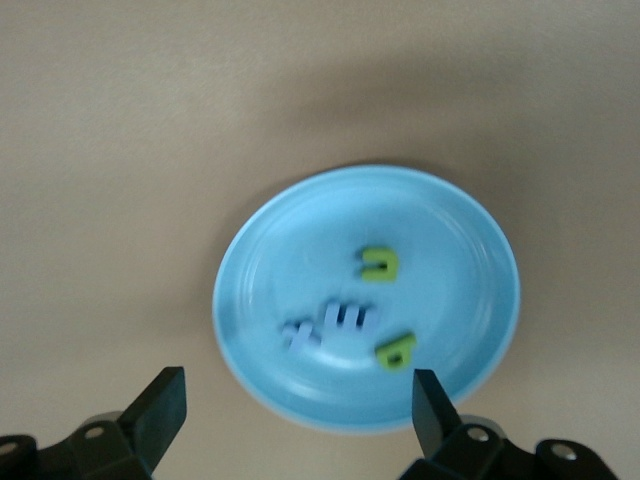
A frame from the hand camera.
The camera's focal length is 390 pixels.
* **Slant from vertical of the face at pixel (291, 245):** 82 deg
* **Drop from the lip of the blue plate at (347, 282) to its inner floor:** 0.9in
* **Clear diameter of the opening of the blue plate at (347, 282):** 7.6in
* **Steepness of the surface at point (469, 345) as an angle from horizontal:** 39 deg
